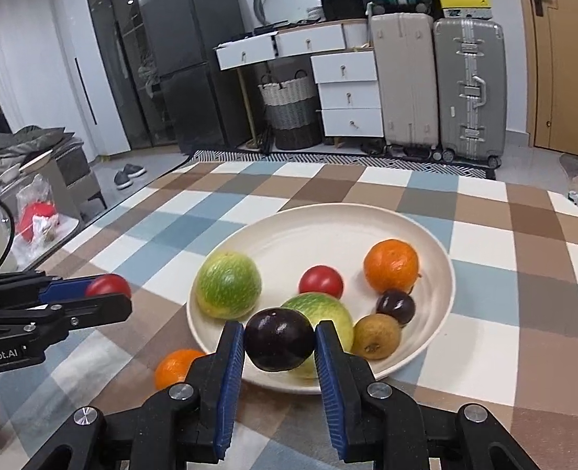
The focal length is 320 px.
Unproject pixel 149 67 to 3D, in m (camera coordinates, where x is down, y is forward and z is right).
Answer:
(-1.802, 2.849, -1.449)

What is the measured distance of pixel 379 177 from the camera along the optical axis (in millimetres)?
524

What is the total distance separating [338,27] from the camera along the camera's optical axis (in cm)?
179.0

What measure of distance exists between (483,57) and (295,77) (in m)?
1.515

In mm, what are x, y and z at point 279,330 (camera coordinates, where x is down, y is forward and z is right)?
(38, 124, -4)

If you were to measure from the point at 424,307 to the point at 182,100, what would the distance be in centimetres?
299.2

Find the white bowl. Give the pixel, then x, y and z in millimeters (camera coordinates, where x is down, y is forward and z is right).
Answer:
(315, 231), at (-4, 391, 32)

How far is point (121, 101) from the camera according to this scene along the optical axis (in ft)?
10.708

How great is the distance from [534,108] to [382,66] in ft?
4.373

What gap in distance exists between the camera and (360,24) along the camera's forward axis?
5.685 ft

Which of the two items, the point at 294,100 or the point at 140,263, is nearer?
the point at 140,263

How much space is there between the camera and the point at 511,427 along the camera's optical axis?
16.0 cm

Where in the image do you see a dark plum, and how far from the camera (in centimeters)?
(278, 345), 12.2 centimeters

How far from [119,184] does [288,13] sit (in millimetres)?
2186

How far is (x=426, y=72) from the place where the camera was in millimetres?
1687

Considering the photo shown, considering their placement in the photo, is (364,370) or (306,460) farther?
(306,460)

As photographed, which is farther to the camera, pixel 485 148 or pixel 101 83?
pixel 101 83

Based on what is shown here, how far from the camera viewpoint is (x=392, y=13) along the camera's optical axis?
1.574m

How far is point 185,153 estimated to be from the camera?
307.8 cm
